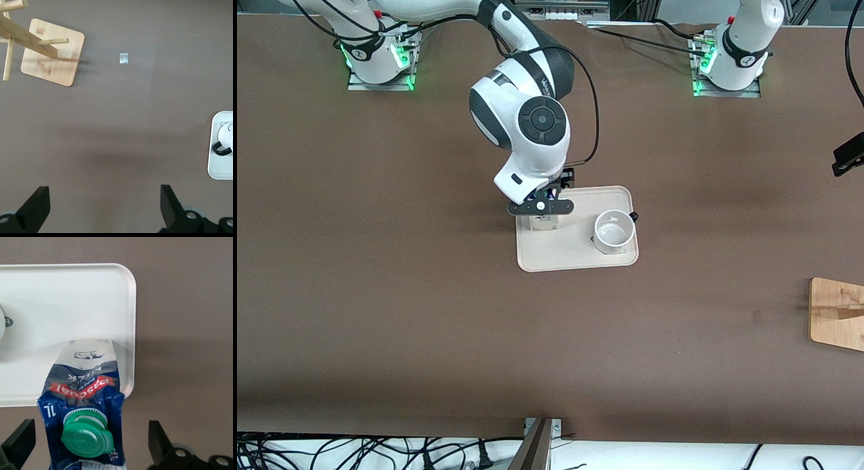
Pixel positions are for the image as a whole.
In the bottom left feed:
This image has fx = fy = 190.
Comparing how far the milk at (x=84, y=427) and the cream tray at (x=70, y=294) are from the camera, the nearer is the milk.
The cream tray at (x=70, y=294) lies at a distance from the spot at (x=217, y=247) of about 9.0 in.
From the camera's viewpoint, the farther of the spot at (x=86, y=358) and the spot at (x=79, y=339) is the spot at (x=79, y=339).
From the viewpoint, the spot at (x=60, y=305) is farther than the spot at (x=74, y=462) by approximately 6.2 in.
For the spot at (x=106, y=458) versus the spot at (x=69, y=342), closer to the camera is the spot at (x=106, y=458).
